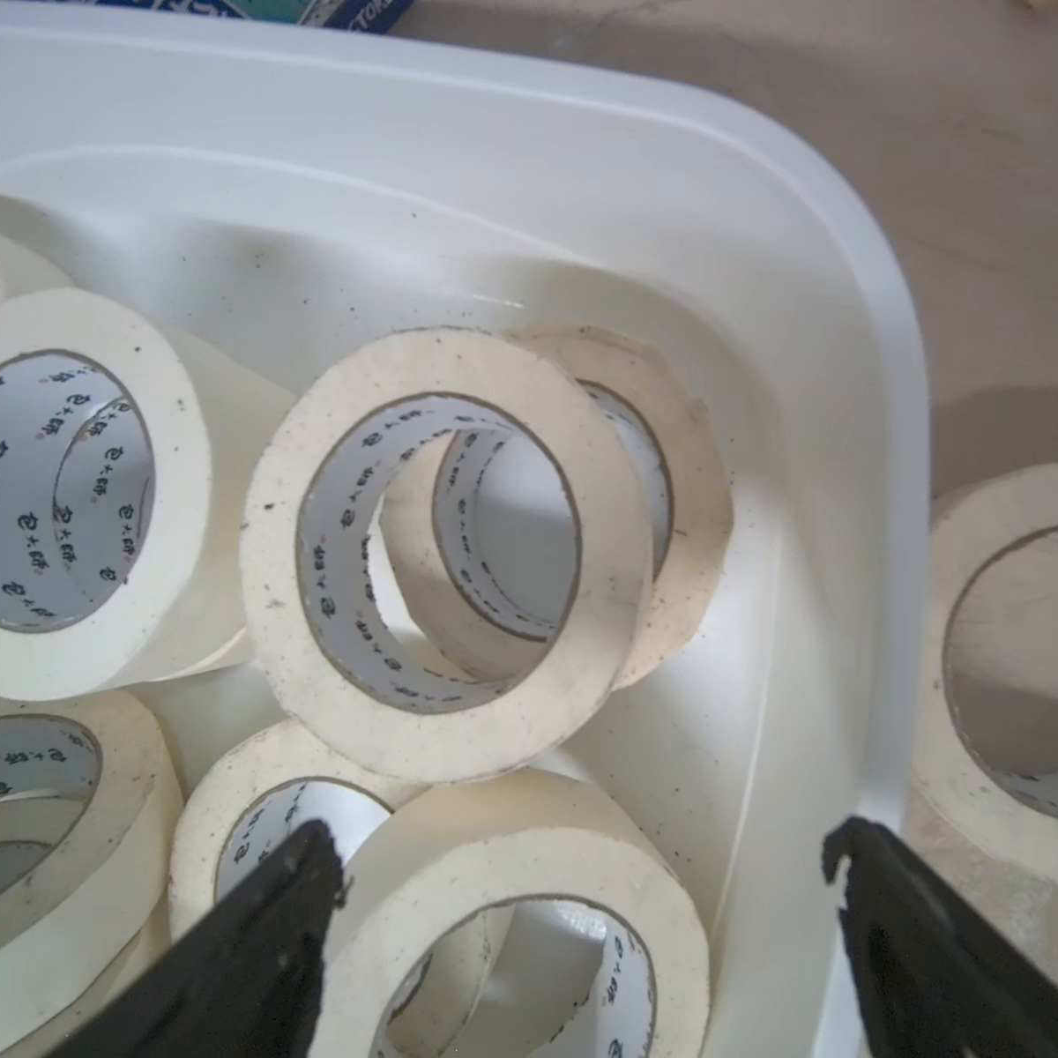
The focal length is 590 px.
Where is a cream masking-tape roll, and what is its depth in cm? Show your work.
Position in the image: (420, 725)
Endpoints: (336, 749), (555, 364)
Apparent size = sqrt((555 - 336)**2 + (749 - 364)**2) = 443 px
Physical size ~ 11.3 cm
Distance = focal length * physical size / apparent size = 590 * 11.3 / 443 = 15.0 cm
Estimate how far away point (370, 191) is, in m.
0.20
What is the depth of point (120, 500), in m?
0.25
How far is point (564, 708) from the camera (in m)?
0.15
